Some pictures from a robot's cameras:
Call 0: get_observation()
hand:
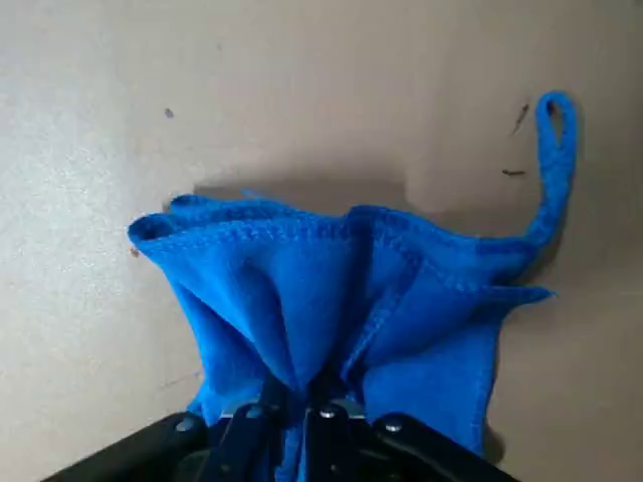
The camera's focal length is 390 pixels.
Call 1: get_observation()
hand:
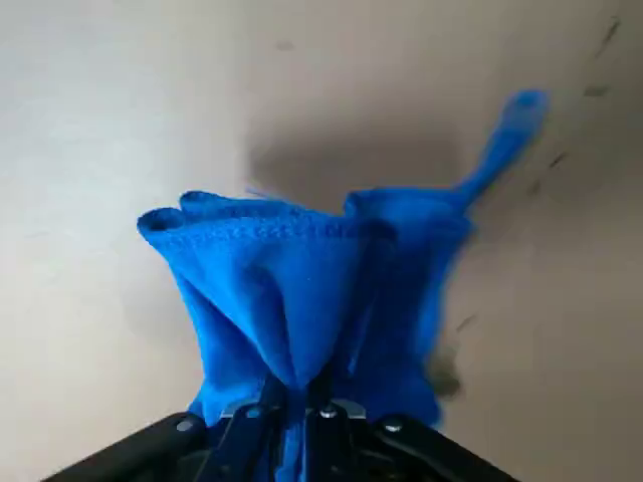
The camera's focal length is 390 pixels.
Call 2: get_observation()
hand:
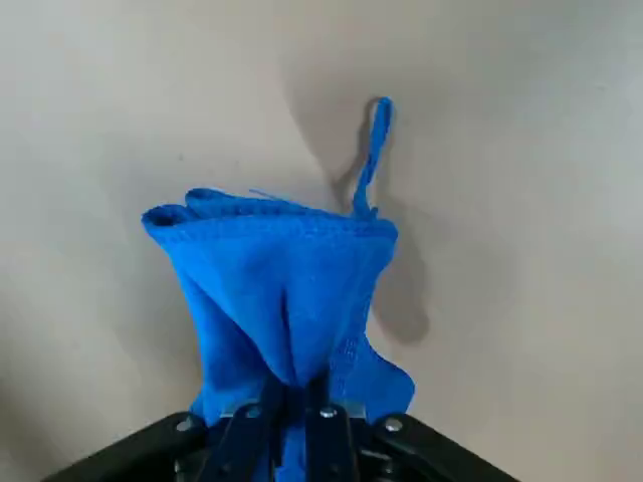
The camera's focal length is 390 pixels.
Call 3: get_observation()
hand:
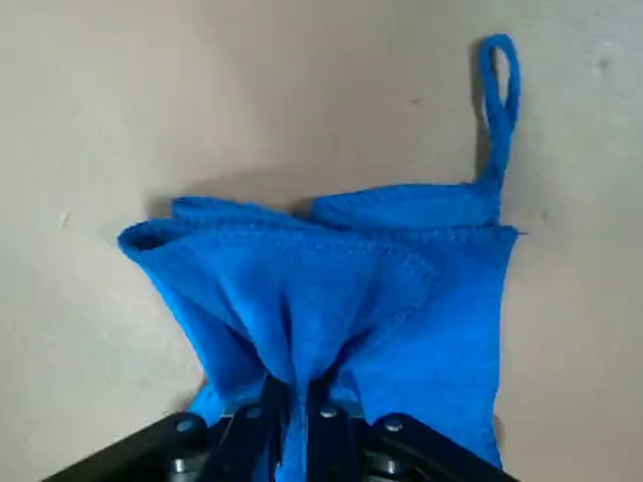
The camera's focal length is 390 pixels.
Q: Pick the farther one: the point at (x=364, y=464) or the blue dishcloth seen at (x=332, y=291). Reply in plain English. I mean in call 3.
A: Between the point at (x=364, y=464) and the blue dishcloth seen at (x=332, y=291), the more distant from the lens is the blue dishcloth seen at (x=332, y=291).
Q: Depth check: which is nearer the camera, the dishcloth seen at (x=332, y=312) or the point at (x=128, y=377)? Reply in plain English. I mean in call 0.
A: Of the point at (x=128, y=377) and the dishcloth seen at (x=332, y=312), the one nearer the lens is the dishcloth seen at (x=332, y=312).
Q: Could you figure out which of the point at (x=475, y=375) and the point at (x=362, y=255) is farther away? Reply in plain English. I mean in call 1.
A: Of the point at (x=475, y=375) and the point at (x=362, y=255), the one sitting further away is the point at (x=475, y=375).
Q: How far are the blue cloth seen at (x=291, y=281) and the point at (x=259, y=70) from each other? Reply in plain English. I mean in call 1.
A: The segment joining the blue cloth seen at (x=291, y=281) and the point at (x=259, y=70) has a length of 0.088 m.
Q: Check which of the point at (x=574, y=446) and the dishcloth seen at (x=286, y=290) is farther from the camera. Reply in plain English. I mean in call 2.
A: Of the point at (x=574, y=446) and the dishcloth seen at (x=286, y=290), the more distant from the viewpoint is the point at (x=574, y=446).
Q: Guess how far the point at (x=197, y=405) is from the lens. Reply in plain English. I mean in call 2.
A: The depth of the point at (x=197, y=405) is 0.153 m.
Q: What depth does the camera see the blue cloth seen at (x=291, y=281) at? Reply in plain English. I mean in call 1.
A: The blue cloth seen at (x=291, y=281) sits 0.122 m from the camera.
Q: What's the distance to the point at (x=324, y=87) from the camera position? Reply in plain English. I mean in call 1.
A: The depth of the point at (x=324, y=87) is 0.155 m.
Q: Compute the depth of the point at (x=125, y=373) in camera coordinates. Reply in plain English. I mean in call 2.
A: The point at (x=125, y=373) has a depth from the camera of 0.279 m.
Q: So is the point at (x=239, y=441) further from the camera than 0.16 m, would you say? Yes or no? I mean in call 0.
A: No.
